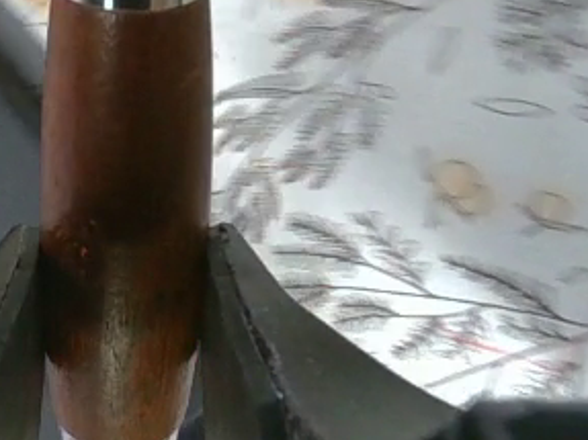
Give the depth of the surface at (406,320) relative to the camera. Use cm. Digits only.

22.9

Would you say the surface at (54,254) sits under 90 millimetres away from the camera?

No.

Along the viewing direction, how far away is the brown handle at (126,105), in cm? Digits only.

10.9

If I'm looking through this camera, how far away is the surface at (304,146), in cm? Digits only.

22.2

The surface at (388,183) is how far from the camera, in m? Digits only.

0.217

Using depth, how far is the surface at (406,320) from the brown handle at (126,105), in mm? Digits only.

134

